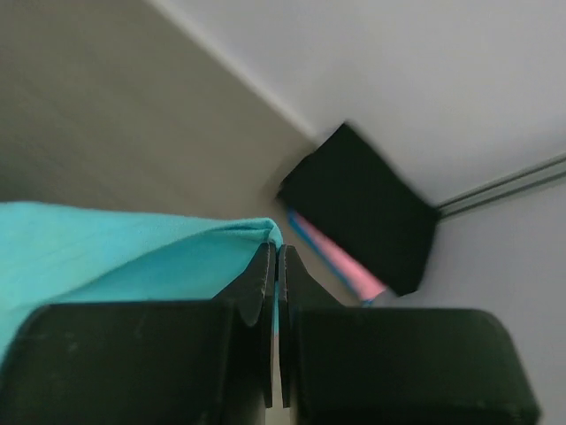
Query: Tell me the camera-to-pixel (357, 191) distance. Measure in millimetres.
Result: 590 mm
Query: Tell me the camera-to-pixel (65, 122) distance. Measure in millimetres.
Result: 482 mm
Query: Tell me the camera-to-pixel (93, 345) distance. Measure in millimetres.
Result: 32 mm
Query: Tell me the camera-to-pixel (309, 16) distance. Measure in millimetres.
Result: 528 mm
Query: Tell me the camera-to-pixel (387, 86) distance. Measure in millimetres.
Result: 560 mm
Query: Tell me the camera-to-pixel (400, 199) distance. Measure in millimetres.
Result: 632 mm
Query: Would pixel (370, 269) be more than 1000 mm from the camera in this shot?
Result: no
